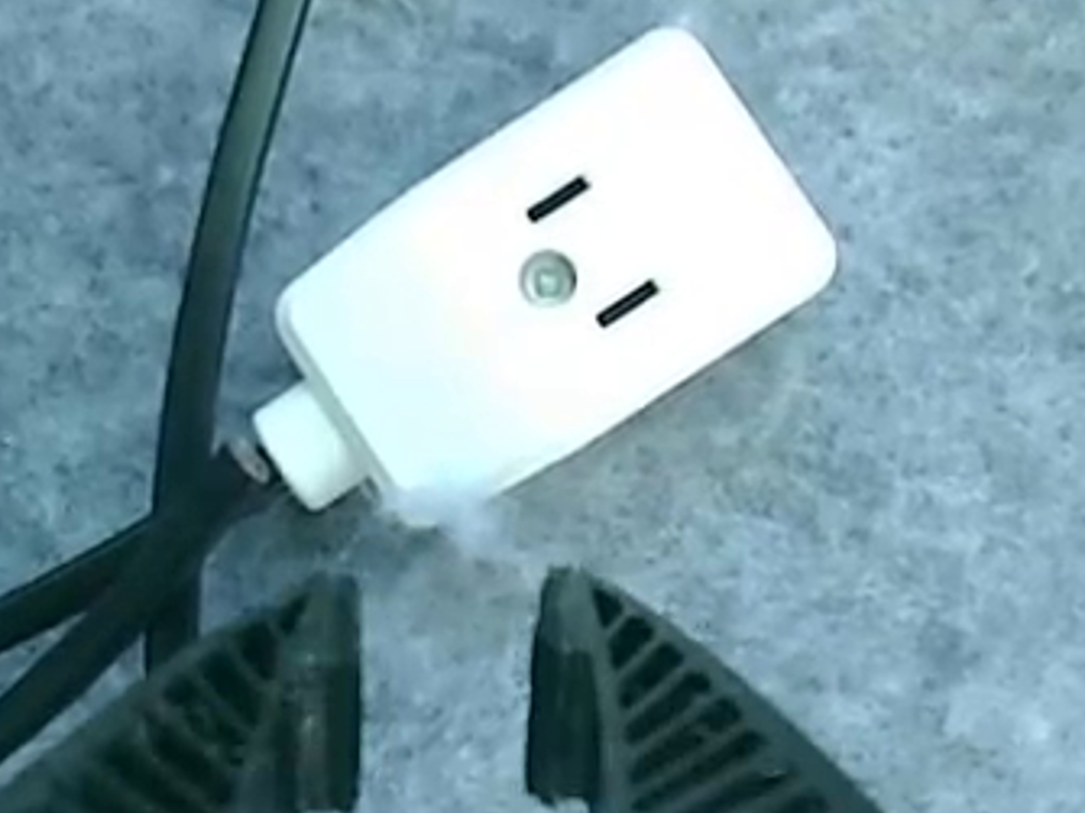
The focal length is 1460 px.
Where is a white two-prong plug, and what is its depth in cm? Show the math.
Pixel: (626, 234)
Endpoints: (277, 463), (767, 141)
Apparent size = sqrt((767 - 277)**2 + (463 - 141)**2) = 586 px
Actual size ~ 5.5 cm
Distance = focal length * actual size / apparent size = 1460 * 5.5 / 586 = 13.7 cm
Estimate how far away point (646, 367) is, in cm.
13.5
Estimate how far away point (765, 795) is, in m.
0.098
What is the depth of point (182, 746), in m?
0.103
